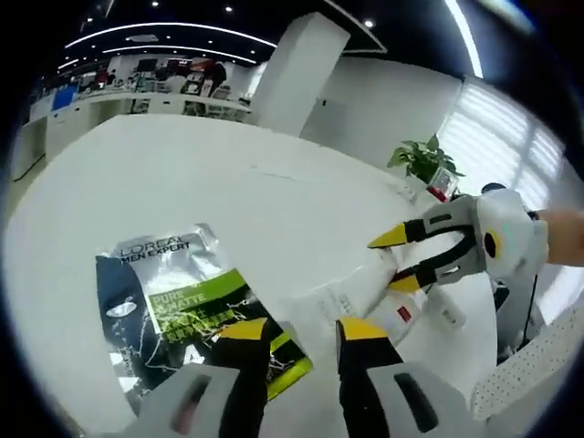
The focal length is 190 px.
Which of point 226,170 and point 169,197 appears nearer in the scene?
point 169,197

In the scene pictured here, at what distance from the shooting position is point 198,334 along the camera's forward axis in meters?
0.10

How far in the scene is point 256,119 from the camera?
7.732 ft

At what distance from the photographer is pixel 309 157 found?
0.62m

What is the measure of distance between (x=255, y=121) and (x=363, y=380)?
2.90 metres

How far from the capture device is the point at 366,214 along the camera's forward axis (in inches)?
15.23

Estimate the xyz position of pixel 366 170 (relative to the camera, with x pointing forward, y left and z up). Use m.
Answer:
(0.968, -0.358, 0.333)

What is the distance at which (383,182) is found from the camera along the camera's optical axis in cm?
89.0

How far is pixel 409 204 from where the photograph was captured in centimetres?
74.4

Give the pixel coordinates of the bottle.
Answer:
(406, 310)

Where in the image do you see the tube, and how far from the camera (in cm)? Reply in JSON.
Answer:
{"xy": [350, 292], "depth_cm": 17.6}

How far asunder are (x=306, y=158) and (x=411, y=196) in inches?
22.30

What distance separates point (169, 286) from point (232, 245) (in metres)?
0.07

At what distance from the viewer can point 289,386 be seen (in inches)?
3.68

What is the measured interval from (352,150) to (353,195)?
2568mm

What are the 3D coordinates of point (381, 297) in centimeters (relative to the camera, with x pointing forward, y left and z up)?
(19.1, -9.0, -7.3)

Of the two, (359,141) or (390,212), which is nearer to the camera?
(390,212)

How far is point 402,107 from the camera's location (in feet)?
6.46

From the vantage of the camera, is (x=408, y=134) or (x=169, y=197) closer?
(x=169, y=197)
